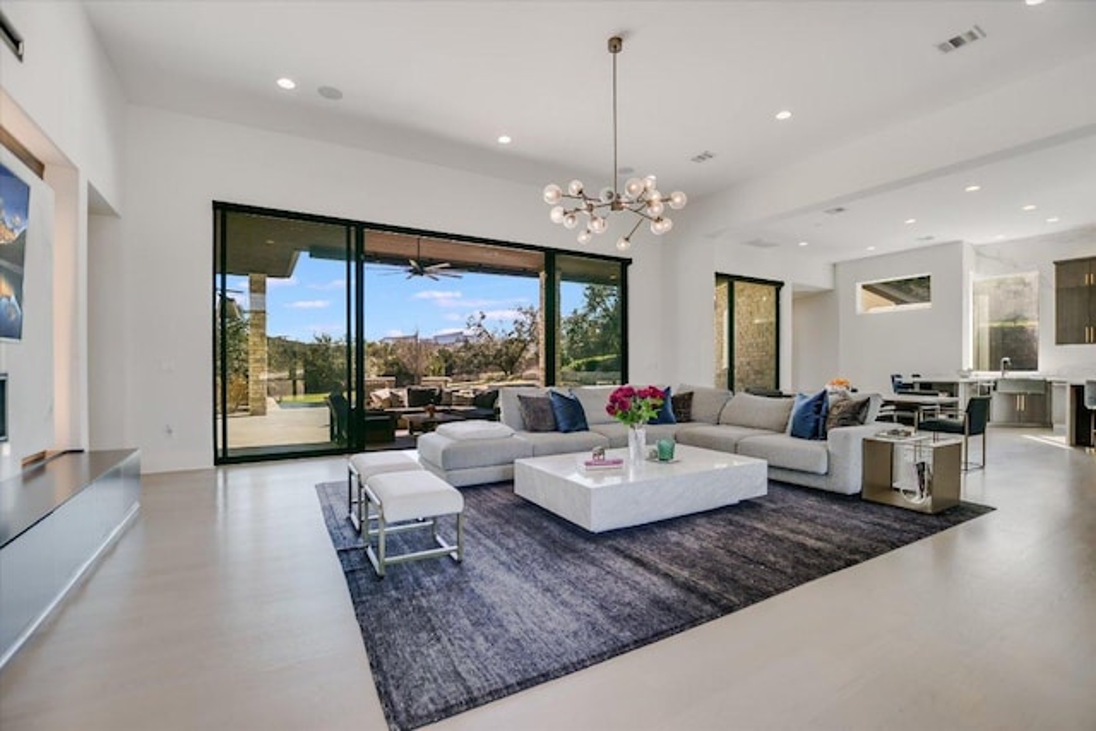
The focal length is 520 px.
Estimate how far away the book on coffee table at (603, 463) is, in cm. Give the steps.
Edges: (583, 464), (624, 463)
Actual span ≈ 31.0 cm
Apparent span = sqrt((624 - 583)^2 + (464 - 463)^2) = 41 px
Distance = focal length * actual span / apparent span = 520 * 31.0 / 41 = 393.2 cm
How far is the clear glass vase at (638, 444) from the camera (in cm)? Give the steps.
Edges: (636, 425), (638, 462)
Actual span ≈ 30.0 cm
Apparent span = sqrt((638 - 636)^2 + (462 - 425)^2) = 37 px
Distance = focal length * actual span / apparent span = 520 * 30.0 / 37 = 421.6 cm
